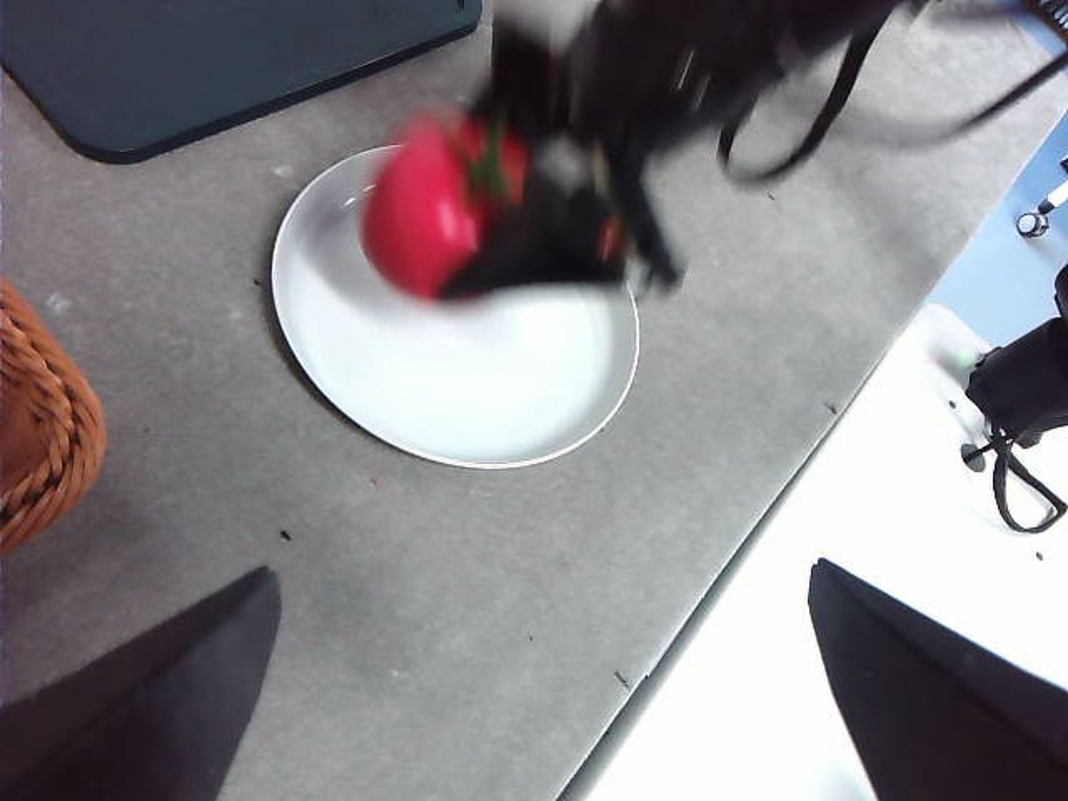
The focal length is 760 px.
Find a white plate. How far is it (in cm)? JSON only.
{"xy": [503, 379], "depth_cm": 38.0}
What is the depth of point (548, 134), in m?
0.288
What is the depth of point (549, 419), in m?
0.378
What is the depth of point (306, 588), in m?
0.307
